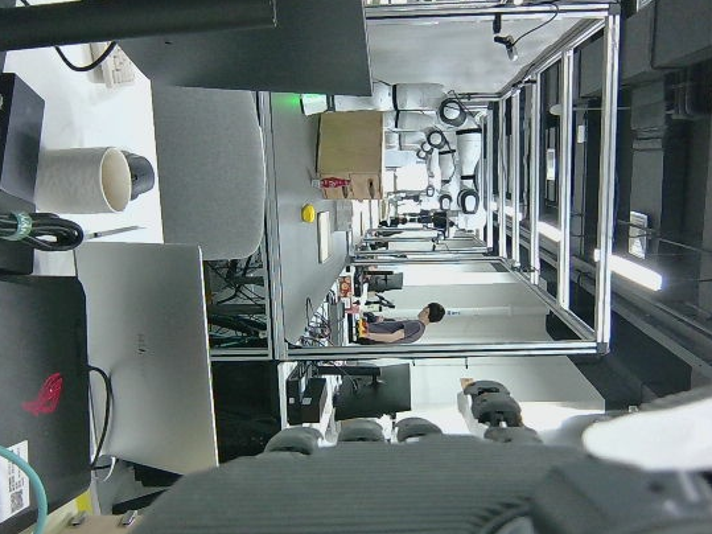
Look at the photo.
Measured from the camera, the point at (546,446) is 11 cm away.
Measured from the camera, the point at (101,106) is 93 cm away.
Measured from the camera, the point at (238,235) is 122 cm away.
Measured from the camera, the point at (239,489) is 10 cm away.
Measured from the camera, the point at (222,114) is 118 cm away.
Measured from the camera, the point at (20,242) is 73 cm away.
